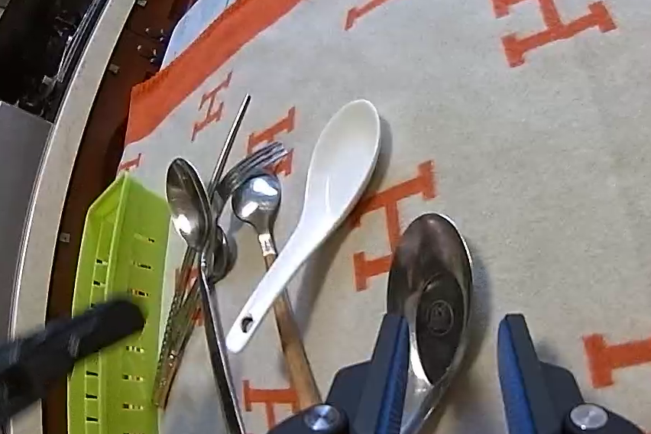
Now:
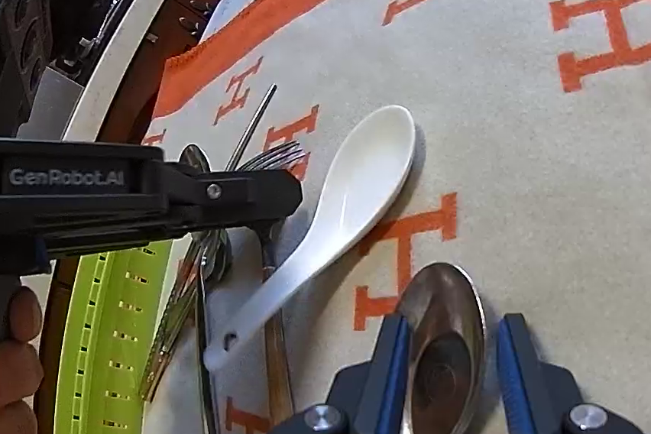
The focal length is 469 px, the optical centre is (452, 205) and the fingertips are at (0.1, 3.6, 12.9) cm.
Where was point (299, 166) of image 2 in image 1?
[284, 163]
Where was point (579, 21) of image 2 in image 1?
[517, 7]
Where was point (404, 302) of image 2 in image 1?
[398, 254]
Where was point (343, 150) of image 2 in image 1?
[320, 143]
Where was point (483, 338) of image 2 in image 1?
[470, 268]
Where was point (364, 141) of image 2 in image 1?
[337, 134]
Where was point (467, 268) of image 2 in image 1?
[449, 215]
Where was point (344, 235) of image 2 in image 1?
[331, 217]
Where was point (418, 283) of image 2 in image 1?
[409, 231]
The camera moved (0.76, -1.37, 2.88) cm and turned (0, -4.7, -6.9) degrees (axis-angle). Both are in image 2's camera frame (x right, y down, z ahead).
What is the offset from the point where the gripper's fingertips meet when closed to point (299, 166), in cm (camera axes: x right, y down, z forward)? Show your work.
Same point in image 1: (284, 163)
Lens distortion: small
Without the rotation = (284, 163) rotated by (0, 4.7, 6.9) degrees = (332, 147)
Shift in x = 332 - 299 = 33 px
Pixels from centre = 332 - 452 = -120 px
Depth = (focal length * move right - pixels from centre * move ahead) / shift = (469 * 0.76 - (-120) * 2.88) / 33 = (356.44 - (-345.6)) / 33 = 702.04 / 33 = 21.3 cm
Right of the camera: about -7.2 cm
Down from the camera: about -1.9 cm
Offset = (right, down, depth) - fingertips = (-7.2, -1.9, 21.3) - (0.1, 3.6, 12.9) = (-7.3, -5.5, 8.4) cm
Between the fingers? no
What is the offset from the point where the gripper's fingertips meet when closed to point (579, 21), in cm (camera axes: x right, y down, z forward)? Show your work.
Same point in image 1: (517, 7)
Lens distortion: too large to triangulate
Estimated depth: about 15.5 cm
Right of the camera: about 4.6 cm
Down from the camera: about -6.7 cm
Offset = (right, down, depth) - fingertips = (4.6, -6.7, 15.5) - (0.1, 3.6, 12.9) = (4.5, -10.3, 2.6) cm
Between the fingers? no
